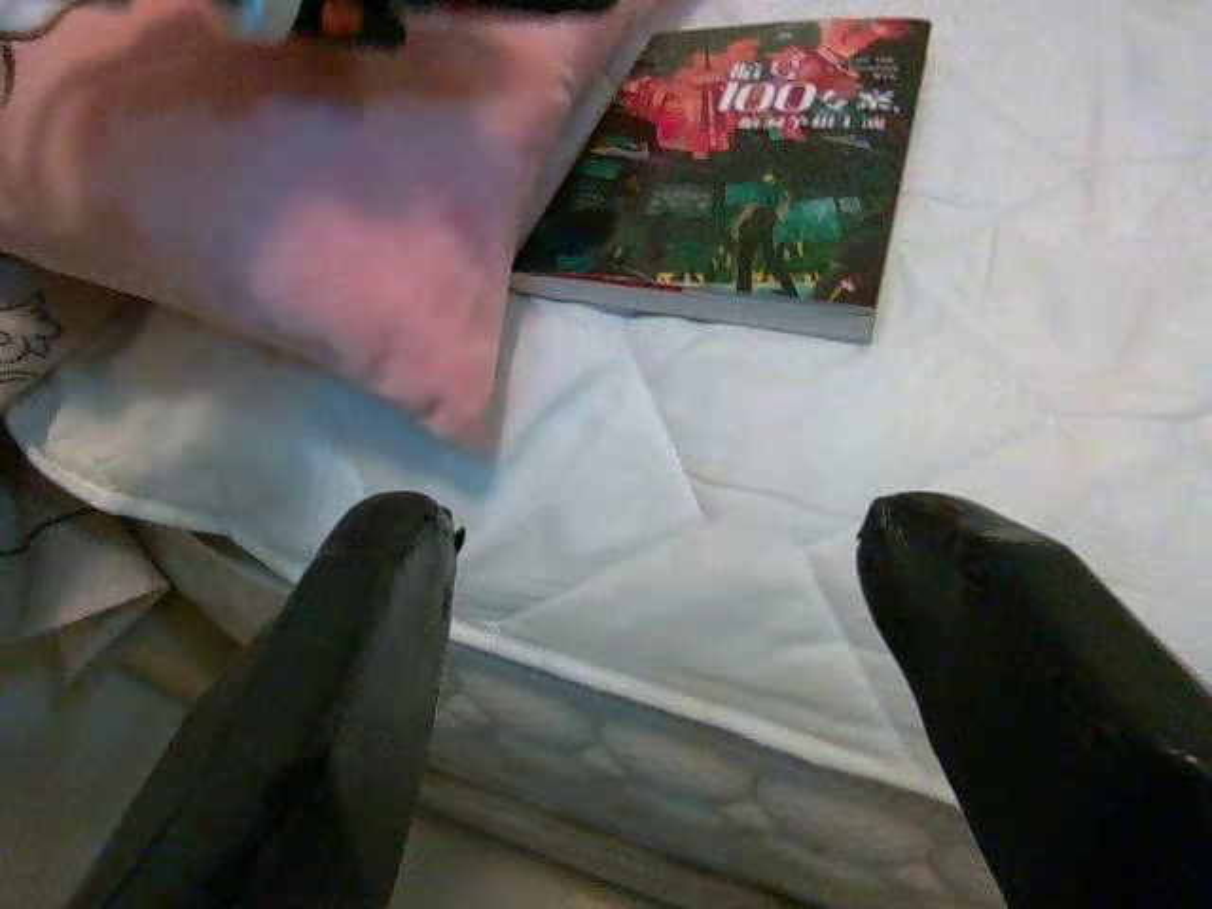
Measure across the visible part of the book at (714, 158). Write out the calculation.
True size ≈ 13.4 cm
Edge pixels: (588, 142), (900, 182)
Size in the image = √((900 - 588)² + (182 - 142)²) = 315 px
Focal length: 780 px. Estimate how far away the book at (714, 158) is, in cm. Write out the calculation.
Depth = focal length · true size / size in the image = 780 · 13.4 / 315 = 33.2 cm
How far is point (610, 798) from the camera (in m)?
0.411
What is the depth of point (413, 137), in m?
0.252
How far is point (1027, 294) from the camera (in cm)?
26.7
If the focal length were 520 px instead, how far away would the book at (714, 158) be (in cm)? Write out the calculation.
Depth = focal length · true size / size in the image = 520 · 13.4 / 315 = 22.1 cm
